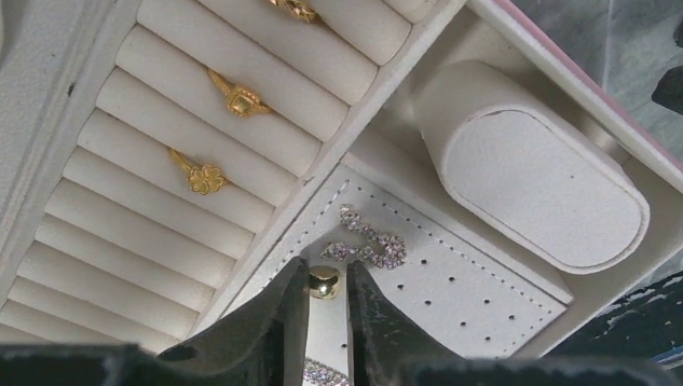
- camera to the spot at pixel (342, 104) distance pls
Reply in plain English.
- The estimated depth of the spot at pixel (342, 104) from the camera is 5.2 inches.
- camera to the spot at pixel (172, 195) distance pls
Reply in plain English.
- The estimated depth of the spot at pixel (172, 195) from the camera is 5.7 inches.
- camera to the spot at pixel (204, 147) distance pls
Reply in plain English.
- The estimated depth of the spot at pixel (204, 147) from the camera is 5.4 inches.
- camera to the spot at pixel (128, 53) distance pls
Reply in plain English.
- The estimated depth of the spot at pixel (128, 53) from the camera is 4.8 inches.
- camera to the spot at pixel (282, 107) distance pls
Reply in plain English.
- The estimated depth of the spot at pixel (282, 107) from the camera is 5.2 inches.
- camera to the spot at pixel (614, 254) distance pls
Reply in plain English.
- The estimated depth of the spot at pixel (614, 254) from the camera is 5.5 inches.
